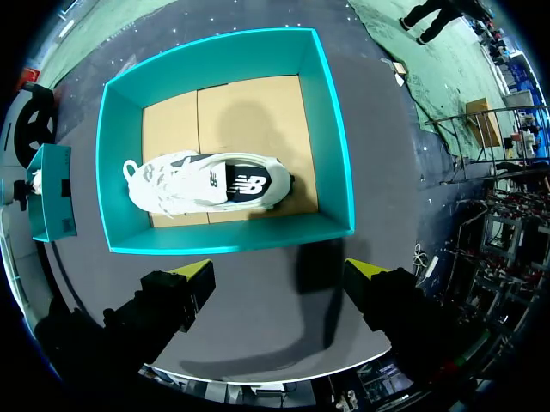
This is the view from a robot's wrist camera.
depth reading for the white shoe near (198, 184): 9.2 inches
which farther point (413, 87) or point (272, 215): point (413, 87)
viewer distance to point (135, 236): 10.1 inches
